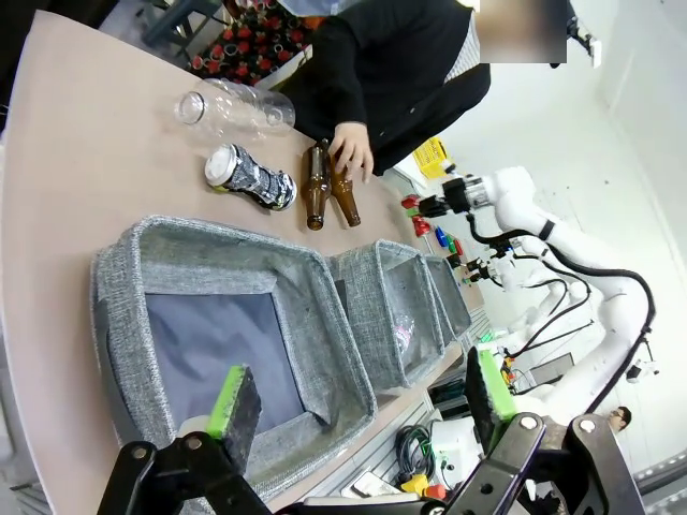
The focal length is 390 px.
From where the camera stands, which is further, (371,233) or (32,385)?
(371,233)

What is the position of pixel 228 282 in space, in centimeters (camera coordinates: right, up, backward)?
(-12.8, -2.2, -41.9)

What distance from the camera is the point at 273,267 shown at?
478mm

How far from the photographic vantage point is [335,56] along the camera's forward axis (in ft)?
2.413

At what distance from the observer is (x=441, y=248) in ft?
8.314

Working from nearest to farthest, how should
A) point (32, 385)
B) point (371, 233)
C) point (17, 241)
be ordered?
1. point (32, 385)
2. point (17, 241)
3. point (371, 233)

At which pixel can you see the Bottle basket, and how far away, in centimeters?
(129,268), 23.7 centimeters

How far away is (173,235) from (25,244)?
0.425 ft

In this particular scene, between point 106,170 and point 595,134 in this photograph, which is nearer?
point 106,170

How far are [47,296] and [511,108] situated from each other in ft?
12.149

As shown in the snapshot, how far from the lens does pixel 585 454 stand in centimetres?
7.7

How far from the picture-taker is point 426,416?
1.097m

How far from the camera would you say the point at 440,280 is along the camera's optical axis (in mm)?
1136

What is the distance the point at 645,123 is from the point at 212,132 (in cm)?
310.6

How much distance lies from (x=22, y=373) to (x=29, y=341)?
0.083ft

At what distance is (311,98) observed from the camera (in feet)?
2.704

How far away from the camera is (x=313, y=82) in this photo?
2.622 ft

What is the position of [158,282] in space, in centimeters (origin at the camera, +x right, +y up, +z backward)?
(-17.3, -1.8, -33.6)
